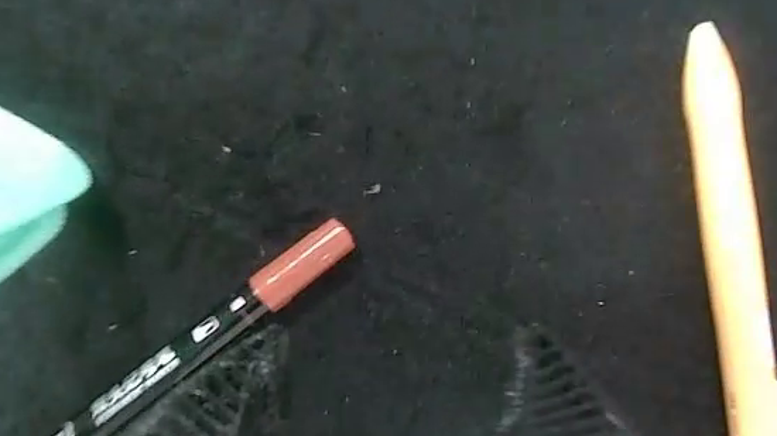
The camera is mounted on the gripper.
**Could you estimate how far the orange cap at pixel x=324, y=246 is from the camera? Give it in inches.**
6.0

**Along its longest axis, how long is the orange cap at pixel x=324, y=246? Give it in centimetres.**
2.7

